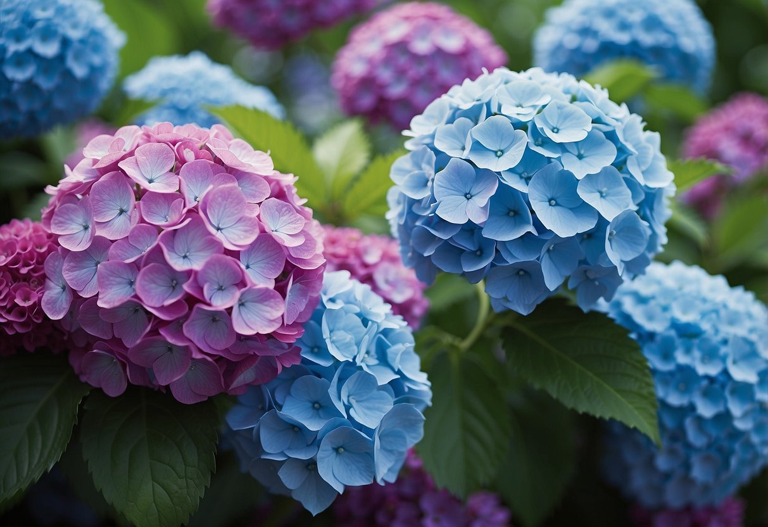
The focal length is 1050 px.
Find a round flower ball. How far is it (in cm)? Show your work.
Location: (530, 188)
Opposite edges: (392, 179), (667, 199)
Size in pixels = sqrt((667 - 392)^2 + (199 - 179)^2) = 276 px
True size ≈ 15.1 cm
Depth = focal length * true size / size in pixels = 1050 * 15.1 / 276 = 57.4 cm
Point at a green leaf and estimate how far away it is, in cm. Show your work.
Location: (584, 363)
Opposite edges: (511, 318), (657, 422)
Size in pixels = sqrt((657 - 511)^2 + (422 - 318)^2) = 179 px
True size ≈ 10.5 cm
Depth = focal length * true size / size in pixels = 1050 * 10.5 / 179 = 61.6 cm
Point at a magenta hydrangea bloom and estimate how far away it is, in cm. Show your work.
Location: (181, 261)
Opposite edges: (66, 169), (299, 360)
Size in pixels = sqrt((299 - 66)^2 + (360 - 169)^2) = 301 px
True size ≈ 15.4 cm
Depth = focal length * true size / size in pixels = 1050 * 15.4 / 301 = 53.7 cm
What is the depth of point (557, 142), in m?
0.569
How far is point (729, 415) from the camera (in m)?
0.657
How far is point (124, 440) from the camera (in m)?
0.560
